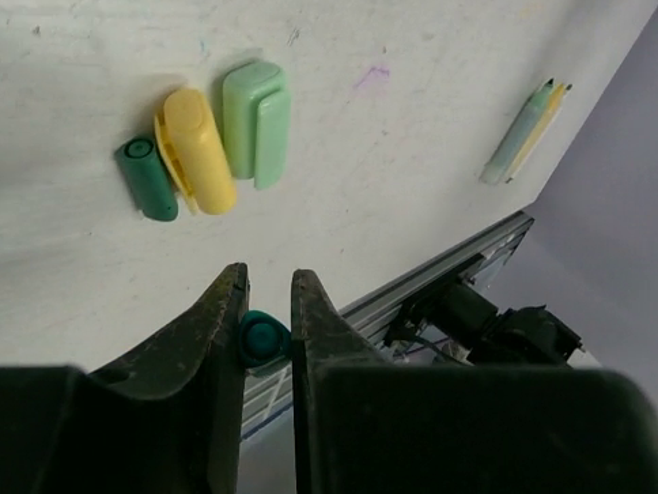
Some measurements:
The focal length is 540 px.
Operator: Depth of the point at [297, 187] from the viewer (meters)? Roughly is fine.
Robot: 0.25 m.
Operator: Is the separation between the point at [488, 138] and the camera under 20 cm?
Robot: No.
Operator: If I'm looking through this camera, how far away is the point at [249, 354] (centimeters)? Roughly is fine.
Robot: 12 cm.
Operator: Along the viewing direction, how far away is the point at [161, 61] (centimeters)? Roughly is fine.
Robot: 15 cm.
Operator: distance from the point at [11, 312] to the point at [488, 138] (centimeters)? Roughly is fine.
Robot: 38 cm.
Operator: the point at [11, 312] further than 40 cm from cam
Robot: No.
